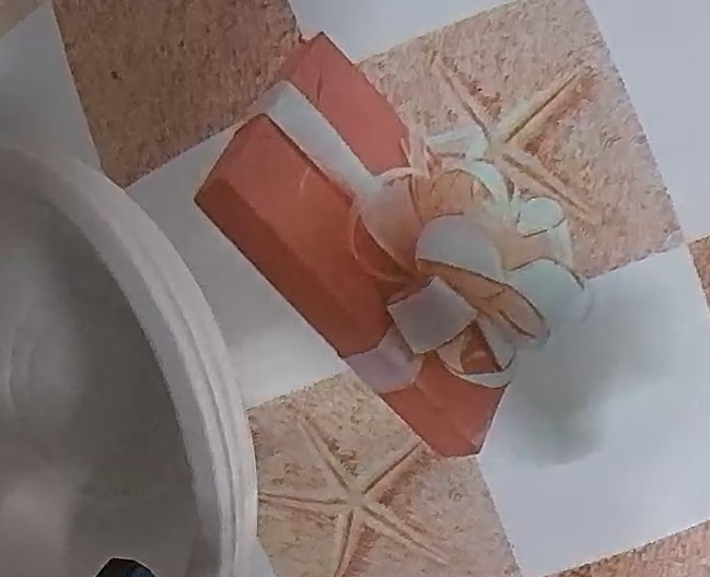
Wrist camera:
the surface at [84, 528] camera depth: 187 mm.
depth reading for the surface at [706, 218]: 147 mm.
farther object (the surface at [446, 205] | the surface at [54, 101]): The surface at [54, 101].
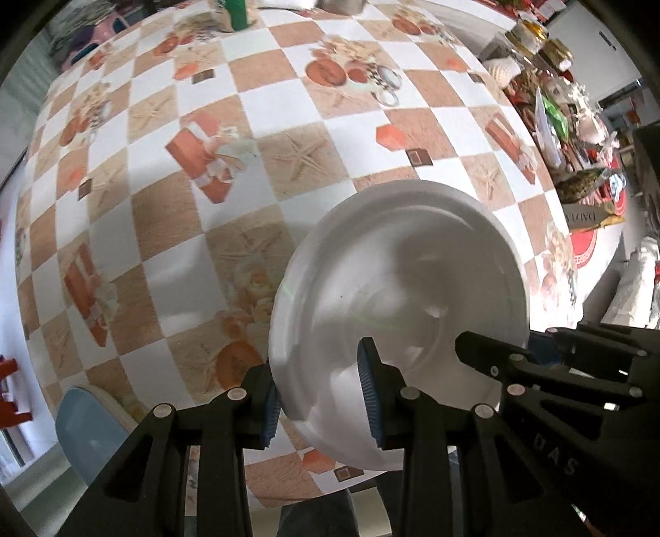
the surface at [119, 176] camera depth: 178 mm.
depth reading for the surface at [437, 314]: 153 mm.
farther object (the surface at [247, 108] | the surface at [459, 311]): The surface at [247, 108].
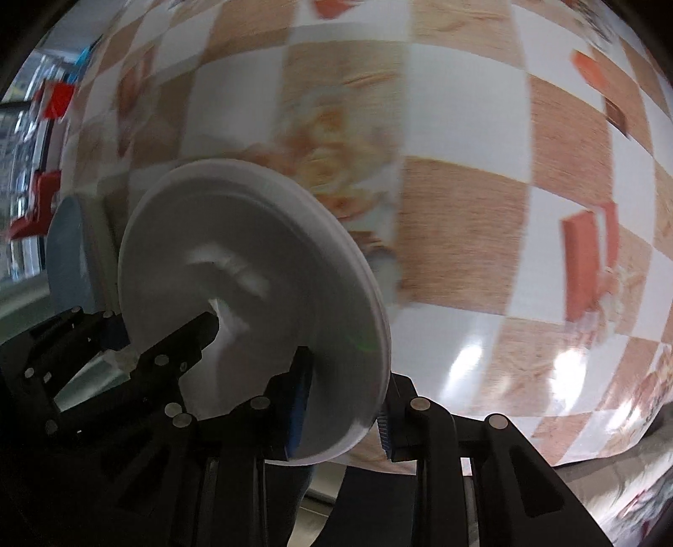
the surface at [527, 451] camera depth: 48 mm.
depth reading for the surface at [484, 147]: 107 mm.
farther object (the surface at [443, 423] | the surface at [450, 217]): The surface at [450, 217].
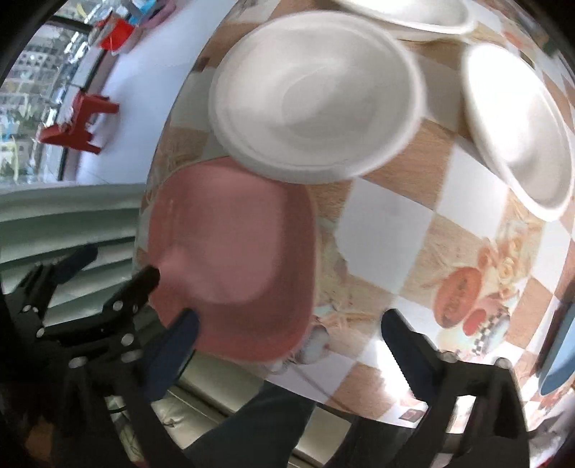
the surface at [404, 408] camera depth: 174 mm.
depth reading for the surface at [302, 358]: 181 mm.
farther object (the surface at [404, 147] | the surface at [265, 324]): The surface at [265, 324].
